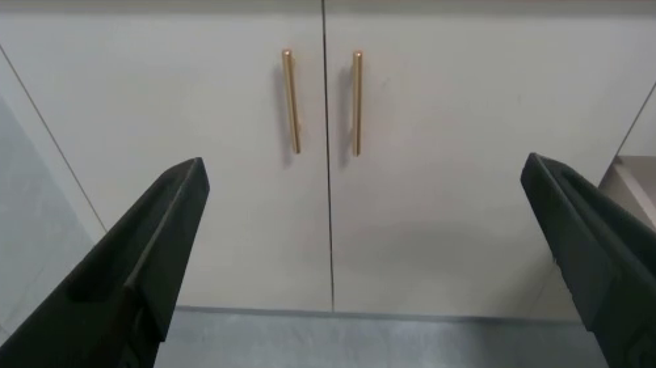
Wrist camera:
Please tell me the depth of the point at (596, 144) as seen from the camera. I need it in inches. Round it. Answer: Estimated at 19 inches.
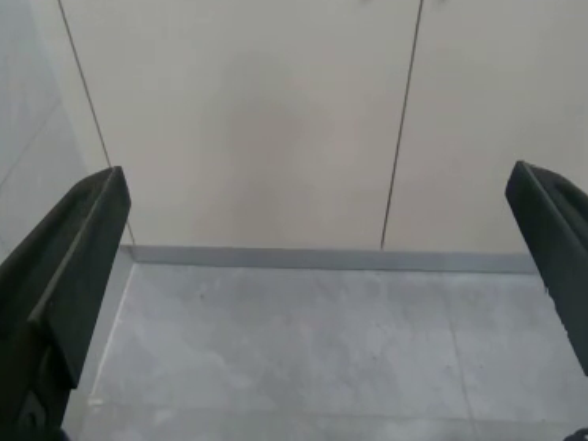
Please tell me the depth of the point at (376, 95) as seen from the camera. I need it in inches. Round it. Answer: Estimated at 21 inches.
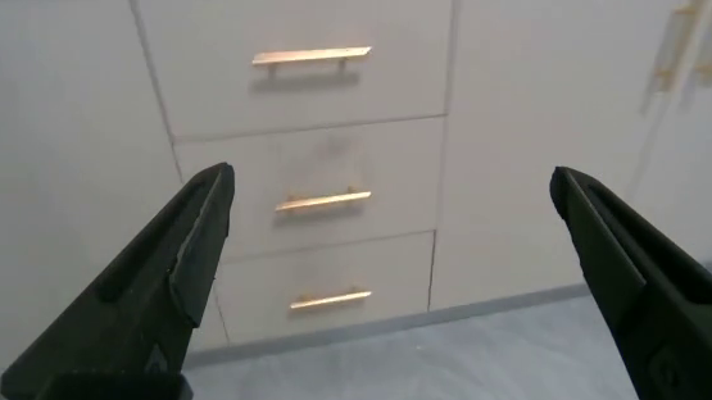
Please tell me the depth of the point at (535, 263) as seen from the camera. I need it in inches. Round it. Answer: Estimated at 31 inches.
